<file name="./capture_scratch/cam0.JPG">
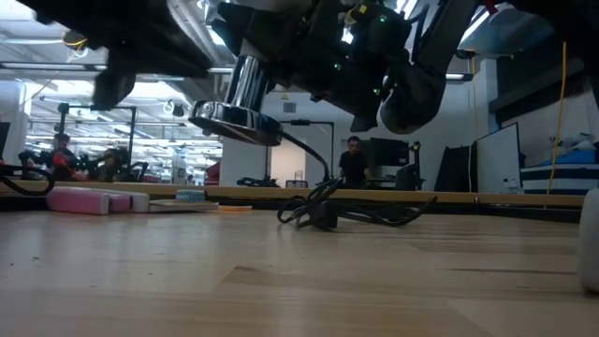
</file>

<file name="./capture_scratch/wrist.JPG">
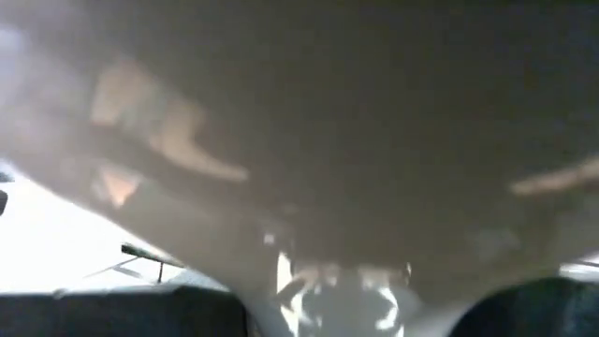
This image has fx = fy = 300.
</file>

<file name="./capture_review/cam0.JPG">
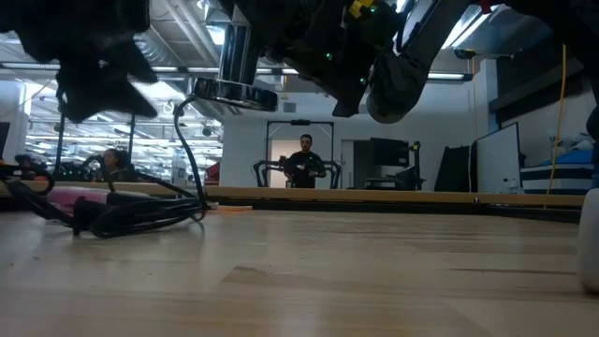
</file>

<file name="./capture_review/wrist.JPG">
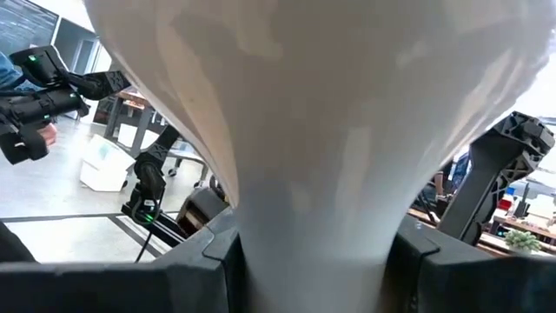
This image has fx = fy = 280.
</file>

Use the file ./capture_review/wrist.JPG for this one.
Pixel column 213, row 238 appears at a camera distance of 6.7 cm.
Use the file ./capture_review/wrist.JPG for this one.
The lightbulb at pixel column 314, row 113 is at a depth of 4.7 cm.
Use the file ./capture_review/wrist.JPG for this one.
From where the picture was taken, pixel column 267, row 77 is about 4.6 cm away.
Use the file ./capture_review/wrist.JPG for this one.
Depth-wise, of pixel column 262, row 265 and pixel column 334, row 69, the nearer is pixel column 334, row 69.
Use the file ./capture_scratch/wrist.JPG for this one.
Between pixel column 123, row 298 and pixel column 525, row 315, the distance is 5.5 cm.
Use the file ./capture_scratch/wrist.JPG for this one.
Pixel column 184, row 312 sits 3.8 cm from the camera.
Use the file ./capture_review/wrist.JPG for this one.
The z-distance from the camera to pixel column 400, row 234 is 6.8 cm.
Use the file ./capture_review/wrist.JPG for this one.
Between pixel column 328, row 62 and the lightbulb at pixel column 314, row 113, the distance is 0.9 cm.
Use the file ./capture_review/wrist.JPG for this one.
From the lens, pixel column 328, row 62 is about 4.3 cm away.
